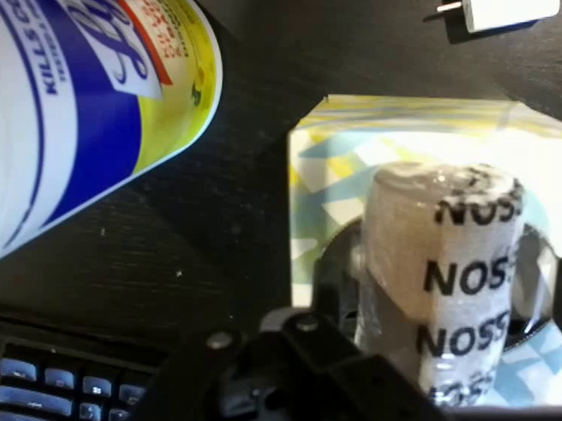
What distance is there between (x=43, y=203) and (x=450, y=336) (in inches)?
4.71

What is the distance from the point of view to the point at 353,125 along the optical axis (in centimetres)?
19.9

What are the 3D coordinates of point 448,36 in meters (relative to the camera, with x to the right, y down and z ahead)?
(0.092, -0.096, 0.295)

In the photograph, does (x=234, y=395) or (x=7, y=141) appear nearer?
(x=234, y=395)

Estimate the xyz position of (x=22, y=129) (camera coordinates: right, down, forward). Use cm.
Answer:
(-6.1, -1.9, 14.2)

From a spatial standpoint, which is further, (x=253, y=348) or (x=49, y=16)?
(x=49, y=16)

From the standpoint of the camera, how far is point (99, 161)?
0.189m

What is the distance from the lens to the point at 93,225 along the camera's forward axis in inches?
14.26

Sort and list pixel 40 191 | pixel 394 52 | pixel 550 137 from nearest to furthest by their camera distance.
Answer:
1. pixel 40 191
2. pixel 550 137
3. pixel 394 52

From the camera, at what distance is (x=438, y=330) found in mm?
149

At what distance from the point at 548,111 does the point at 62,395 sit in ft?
1.127

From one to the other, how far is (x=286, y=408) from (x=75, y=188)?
0.102m

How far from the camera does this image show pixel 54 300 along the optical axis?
1.253 ft

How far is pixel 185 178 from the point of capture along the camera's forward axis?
0.343 metres

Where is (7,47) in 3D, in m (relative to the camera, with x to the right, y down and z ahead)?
(-0.063, -0.038, 0.140)

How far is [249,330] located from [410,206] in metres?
0.243

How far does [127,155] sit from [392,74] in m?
0.160

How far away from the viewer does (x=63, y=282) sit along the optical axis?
0.377 m

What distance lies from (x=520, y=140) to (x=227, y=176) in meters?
0.195

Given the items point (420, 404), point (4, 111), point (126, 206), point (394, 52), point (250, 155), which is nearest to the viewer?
point (420, 404)

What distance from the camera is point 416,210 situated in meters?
0.142

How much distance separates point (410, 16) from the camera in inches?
11.66

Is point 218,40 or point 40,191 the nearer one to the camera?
point 40,191
